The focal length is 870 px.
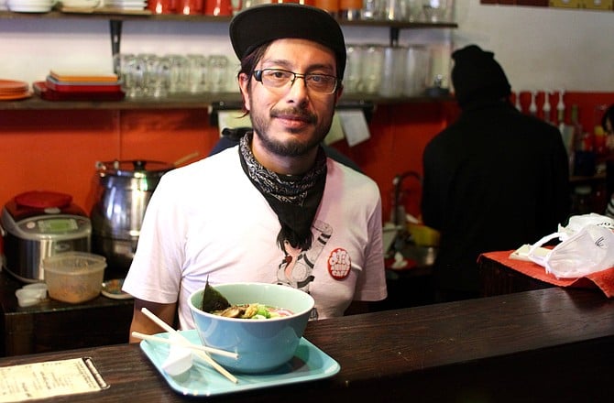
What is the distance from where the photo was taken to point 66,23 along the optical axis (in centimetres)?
373

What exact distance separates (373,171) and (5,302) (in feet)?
6.99

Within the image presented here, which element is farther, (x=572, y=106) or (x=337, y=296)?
(x=572, y=106)

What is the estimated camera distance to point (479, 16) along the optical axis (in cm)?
484

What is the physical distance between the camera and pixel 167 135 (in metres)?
4.02

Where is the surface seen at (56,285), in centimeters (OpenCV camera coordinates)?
(-93, 31, 322)

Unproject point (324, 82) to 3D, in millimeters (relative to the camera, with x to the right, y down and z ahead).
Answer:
(40, -266, 1959)

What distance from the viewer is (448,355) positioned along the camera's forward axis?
148cm

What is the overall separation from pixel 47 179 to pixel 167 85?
66 centimetres

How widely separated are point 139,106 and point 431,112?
1.83 metres

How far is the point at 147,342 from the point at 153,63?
2518mm

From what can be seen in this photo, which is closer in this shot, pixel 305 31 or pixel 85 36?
pixel 305 31

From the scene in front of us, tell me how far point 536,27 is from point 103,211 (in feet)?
9.49

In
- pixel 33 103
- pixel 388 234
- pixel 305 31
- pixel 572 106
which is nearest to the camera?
pixel 305 31

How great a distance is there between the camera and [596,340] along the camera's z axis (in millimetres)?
1608

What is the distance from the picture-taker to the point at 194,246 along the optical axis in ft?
6.48

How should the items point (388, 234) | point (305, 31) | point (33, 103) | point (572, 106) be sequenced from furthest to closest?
point (572, 106), point (388, 234), point (33, 103), point (305, 31)

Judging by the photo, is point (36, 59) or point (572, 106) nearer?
point (36, 59)

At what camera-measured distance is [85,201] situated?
3891mm

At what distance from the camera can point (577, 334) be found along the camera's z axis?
1.62 meters

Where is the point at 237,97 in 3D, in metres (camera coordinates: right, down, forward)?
(-0.31, -0.46, 3.88)

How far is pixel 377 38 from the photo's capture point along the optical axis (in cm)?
454

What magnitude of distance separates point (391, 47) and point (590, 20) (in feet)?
5.70
